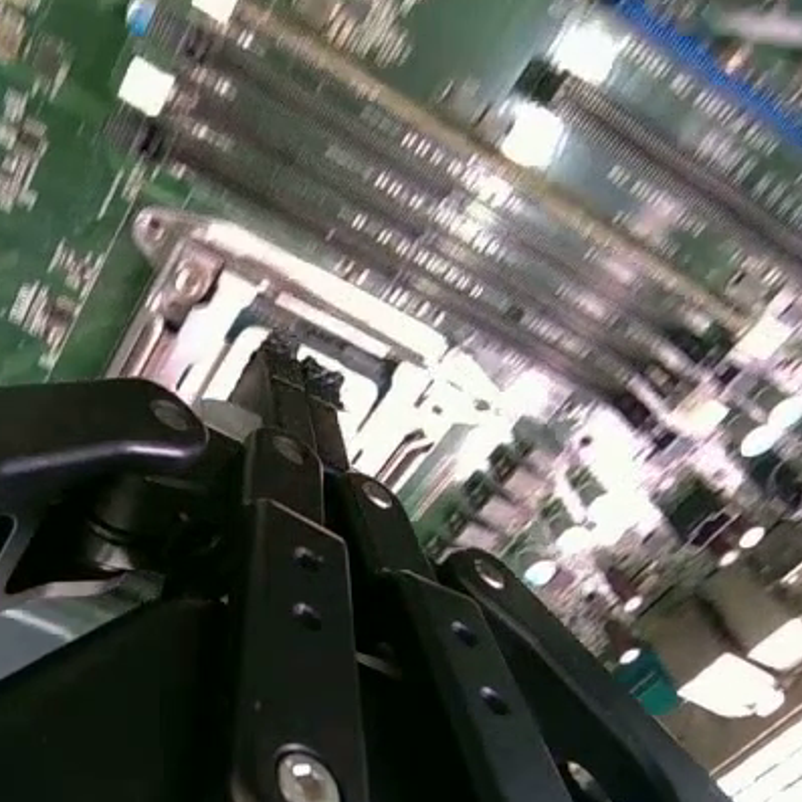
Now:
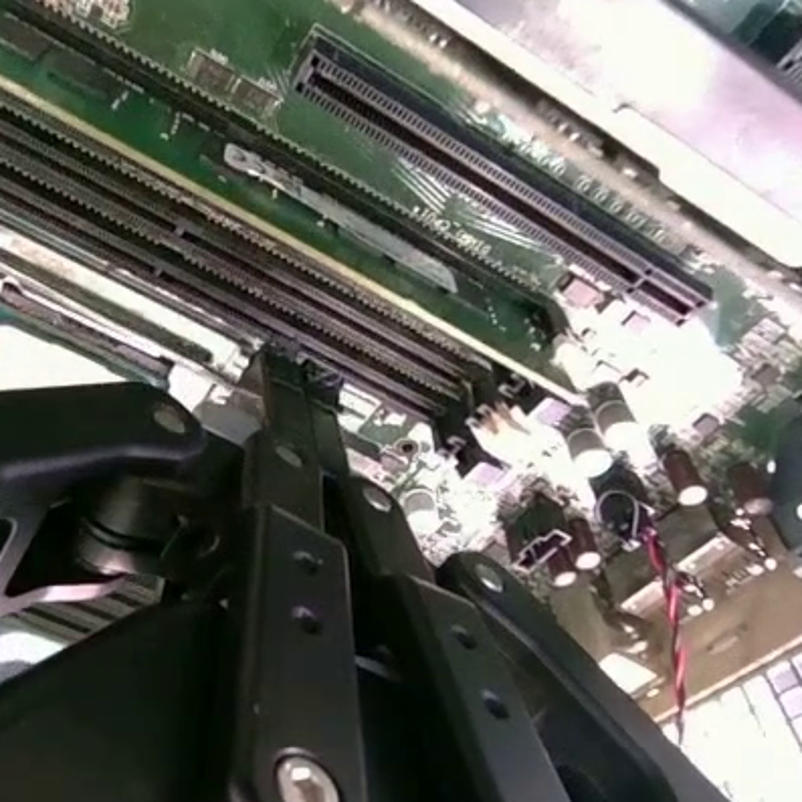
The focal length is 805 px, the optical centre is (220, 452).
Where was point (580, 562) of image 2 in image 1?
[745, 537]
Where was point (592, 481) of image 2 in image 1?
[755, 460]
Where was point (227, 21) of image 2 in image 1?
[485, 56]
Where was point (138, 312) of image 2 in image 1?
[366, 316]
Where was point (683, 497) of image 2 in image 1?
out of view
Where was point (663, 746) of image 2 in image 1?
on the gripper
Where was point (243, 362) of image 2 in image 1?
[457, 359]
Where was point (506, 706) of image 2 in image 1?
on the gripper
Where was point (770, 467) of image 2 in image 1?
out of view
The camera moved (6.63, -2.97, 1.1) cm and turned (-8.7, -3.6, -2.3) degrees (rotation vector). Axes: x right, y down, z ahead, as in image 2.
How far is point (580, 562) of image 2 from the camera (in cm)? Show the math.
Match in image 1: (745, 537)
Lens distortion: small
Without the rotation = (745, 537) rotated by (8.7, 3.6, 2.3) degrees = (815, 438)
Disparity in x = 815 − 580 = 235 px
Pixels from centre = 815 − 220 = 595 px
Depth = (focal length × move right − pixels from centre × move ahead) ÷ disparity = (805 × 6.63 − 595 × 1.1) ÷ 235 = (5337.15 − 654.5) ÷ 235 = 4682.65 ÷ 235 = 19.9 cm
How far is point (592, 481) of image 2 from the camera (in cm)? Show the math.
Match in image 1: (755, 460)
Lens distortion: small
Without the rotation = (755, 460) rotated by (8.7, 3.6, 2.3) degrees = (838, 358)
Disparity in x = 838 − 592 = 246 px
Pixels from centre = 838 − 220 = 618 px
Depth = (focal length × move right − pixels from centre × move ahead) ÷ disparity = (805 × 6.63 − 618 × 1.1) ÷ 246 = (5337.15 − 679.8) ÷ 246 = 4657.35 ÷ 246 = 18.9 cm
